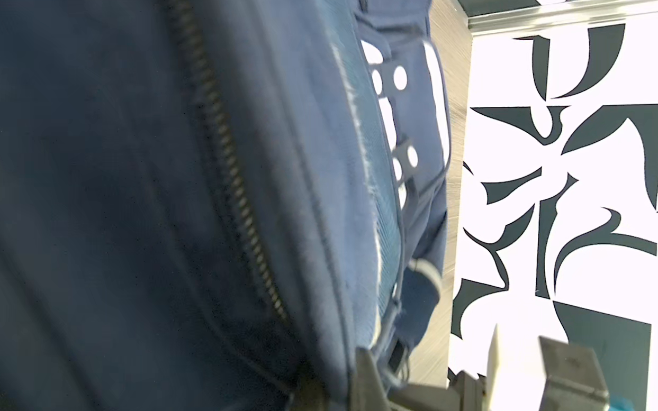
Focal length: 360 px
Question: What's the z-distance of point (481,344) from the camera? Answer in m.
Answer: That's 0.718 m.

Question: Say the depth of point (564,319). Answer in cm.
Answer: About 63.8 cm from the camera.

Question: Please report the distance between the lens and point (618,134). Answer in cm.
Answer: I'd estimate 58.3 cm.

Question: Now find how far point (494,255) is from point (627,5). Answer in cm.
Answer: Roughly 45.8 cm in a straight line.

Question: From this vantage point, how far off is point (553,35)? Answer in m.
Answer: 0.628 m or so.

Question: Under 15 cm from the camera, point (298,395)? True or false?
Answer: True

